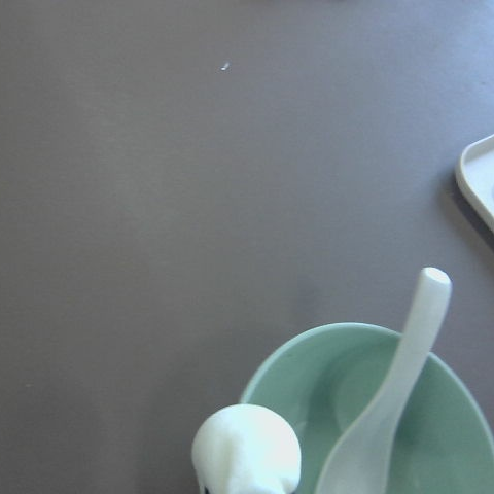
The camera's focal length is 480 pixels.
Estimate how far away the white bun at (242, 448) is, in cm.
18.1
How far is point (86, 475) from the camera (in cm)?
23.4
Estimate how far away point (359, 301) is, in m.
0.312
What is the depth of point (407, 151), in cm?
38.4
